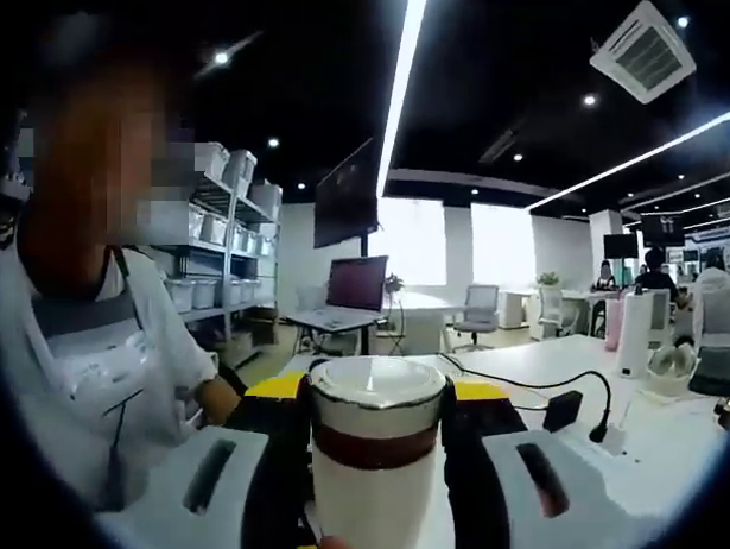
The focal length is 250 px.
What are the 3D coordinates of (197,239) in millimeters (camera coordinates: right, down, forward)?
(-1296, -255, 1611)

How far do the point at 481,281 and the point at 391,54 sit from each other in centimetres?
422.5

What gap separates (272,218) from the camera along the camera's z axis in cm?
318.2

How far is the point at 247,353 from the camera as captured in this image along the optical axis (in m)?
2.50

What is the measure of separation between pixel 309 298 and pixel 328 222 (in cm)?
154.2

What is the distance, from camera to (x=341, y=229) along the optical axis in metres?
1.01

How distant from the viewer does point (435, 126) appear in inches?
110.13

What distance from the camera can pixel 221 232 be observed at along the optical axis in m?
1.94

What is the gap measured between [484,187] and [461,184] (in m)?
0.47

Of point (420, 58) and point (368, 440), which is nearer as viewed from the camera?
point (368, 440)

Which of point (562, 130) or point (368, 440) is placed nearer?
point (368, 440)

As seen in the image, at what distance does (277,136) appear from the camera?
3.00 m

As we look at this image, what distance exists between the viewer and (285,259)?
4629mm

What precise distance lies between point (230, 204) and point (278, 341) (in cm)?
196.7

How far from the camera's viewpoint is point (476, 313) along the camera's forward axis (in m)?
2.91

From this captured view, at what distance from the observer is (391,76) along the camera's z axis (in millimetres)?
1899

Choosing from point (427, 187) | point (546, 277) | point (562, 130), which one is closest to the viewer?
point (562, 130)

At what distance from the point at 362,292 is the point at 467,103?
8.609 ft

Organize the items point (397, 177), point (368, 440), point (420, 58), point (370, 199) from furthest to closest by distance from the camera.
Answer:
point (397, 177), point (420, 58), point (370, 199), point (368, 440)

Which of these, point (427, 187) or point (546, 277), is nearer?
point (546, 277)

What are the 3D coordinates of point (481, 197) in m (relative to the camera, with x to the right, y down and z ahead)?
(2.465, -1.614, 4.741)

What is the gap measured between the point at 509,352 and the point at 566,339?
1.135 ft

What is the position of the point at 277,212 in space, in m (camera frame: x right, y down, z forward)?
(-1.256, -0.878, 3.345)
